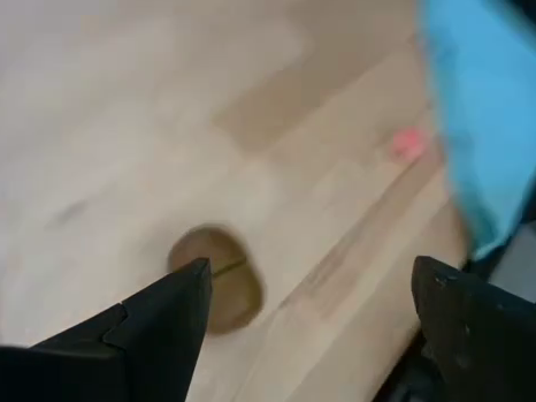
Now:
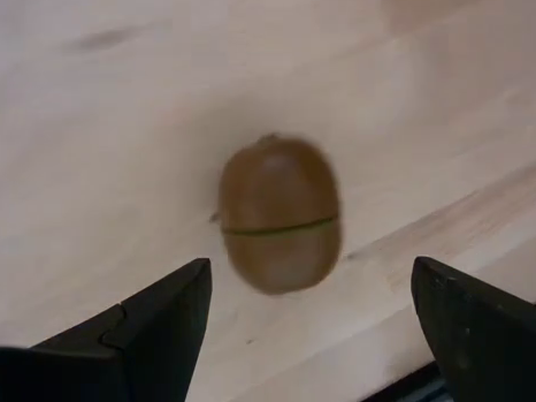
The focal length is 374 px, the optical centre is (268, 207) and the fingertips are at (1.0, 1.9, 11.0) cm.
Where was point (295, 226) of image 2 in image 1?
[217, 272]
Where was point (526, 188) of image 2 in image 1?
[378, 221]
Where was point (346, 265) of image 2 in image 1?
[285, 307]
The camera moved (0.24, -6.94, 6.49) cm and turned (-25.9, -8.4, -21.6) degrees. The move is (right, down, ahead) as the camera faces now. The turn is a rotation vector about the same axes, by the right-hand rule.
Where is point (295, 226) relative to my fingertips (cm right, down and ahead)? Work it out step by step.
Same point in image 1: (217, 272)
Lens distortion: small
Without the rotation = (217, 272) rotated by (25.9, 8.4, 21.6) degrees = (283, 90)
Parallax in y = 90 − 226 = -136 px
Pixels from centre = 90 − 207 = -117 px
Depth = (focal length × move down − pixels from centre × move ahead) / parallax = (374 × (-6.94) − (-117) × 6.49) / (-136) = (-2595.56 − (-759.33)) / (-136) = -1836.23 / (-136) = 13.5 cm
Right of the camera = (x − centre x) × depth / focal length = (295 − 268) × 13.5 / 374 = 1.0 cm
Down from the camera = (y − centre y) × depth / focal length = (226 − 207) × 13.5 / 374 = 0.7 cm
Offset = (right, down, depth) − fingertips = (1.0, 0.7, 13.5) − (1.0, 1.9, 11.0) = (0.0, -1.2, 2.5) cm
Between the fingers? no
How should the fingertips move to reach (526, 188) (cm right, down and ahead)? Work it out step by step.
Same point in image 1: (378, 221)
Lens distortion: small
Without the rotation = (378, 221) rotated by (25.9, 8.4, 21.6) degrees = (469, 101)
Parallax in y = 101 − 188 = -87 px
Pixels from centre = 101 − 207 = -106 px
Depth = (focal length × move down − pixels from centre × move ahead) / parallax = (374 × (-6.94) − (-106) × 6.49) / (-87) = (-2595.56 − (-687.94)) / (-87) = -1907.62 / (-87) = 21.9 cm
Right of the camera ≈ 15.3 cm
Down from the camera ≈ -1.1 cm
Offset = (right, down, depth) − fingertips = (15.3, -1.1, 21.9) − (1.0, 1.9, 11.0) = (14.3, -3.0, 10.9) cm
Between the fingers? no
